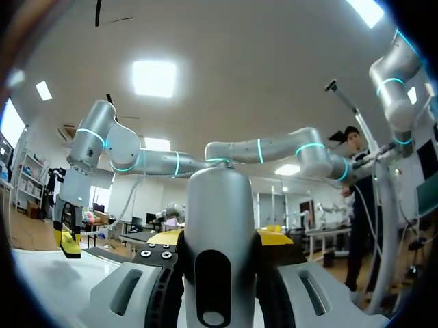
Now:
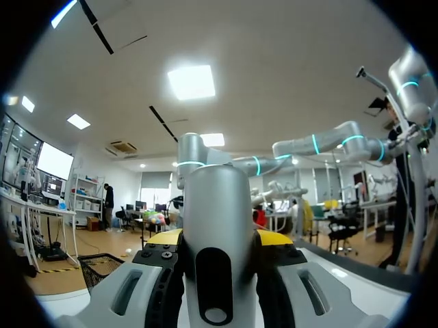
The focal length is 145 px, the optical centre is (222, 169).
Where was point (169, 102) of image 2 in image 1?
[126, 95]
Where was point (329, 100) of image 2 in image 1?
[288, 126]
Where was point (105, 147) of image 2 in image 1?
[58, 128]
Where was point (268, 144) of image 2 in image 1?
hidden
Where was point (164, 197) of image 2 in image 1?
[103, 198]
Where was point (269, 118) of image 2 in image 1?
[220, 134]
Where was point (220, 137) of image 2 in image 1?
[166, 143]
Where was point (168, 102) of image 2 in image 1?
[125, 94]
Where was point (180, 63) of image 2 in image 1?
[149, 54]
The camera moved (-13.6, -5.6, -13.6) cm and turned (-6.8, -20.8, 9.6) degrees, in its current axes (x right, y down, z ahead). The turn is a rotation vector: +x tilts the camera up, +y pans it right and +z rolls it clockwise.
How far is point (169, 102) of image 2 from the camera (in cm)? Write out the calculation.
Same point in image 1: (126, 95)
Lens distortion: too large to triangulate
Estimated depth ≈ 216.5 cm
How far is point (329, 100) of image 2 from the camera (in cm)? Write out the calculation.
Same point in image 1: (288, 126)
Lens distortion: too large to triangulate
Estimated depth ≈ 188.6 cm
